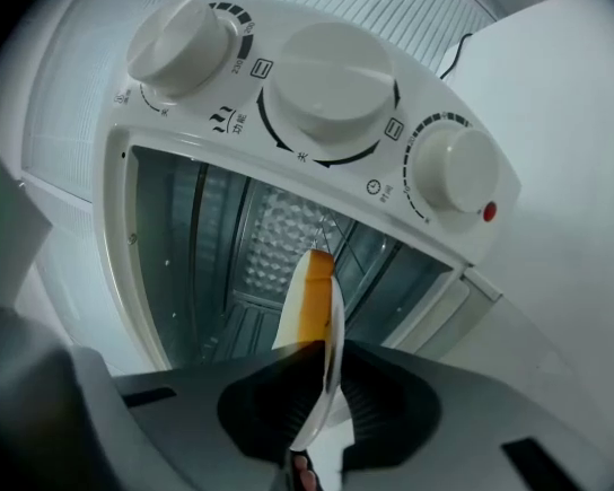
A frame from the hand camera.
Pixel (412, 343) appears at a camera distance of 4 in.
The depth of pixel (453, 301) is 4 in.
From the camera, pixel (283, 270) is more distant than pixel (361, 186) by 12 in.
As the crow flies, pixel (361, 186) to pixel (283, 270) is 12 in.
Going straight from pixel (412, 343) to pixel (453, 301) covers 2 in.
distance from pixel (205, 356) to pixel (436, 201) is roughly 14 in
Seen from the camera, pixel (205, 356) lies further off than pixel (436, 201) by about 7 in.
Seen from the camera, pixel (449, 225) lies at a depth of 3 in.
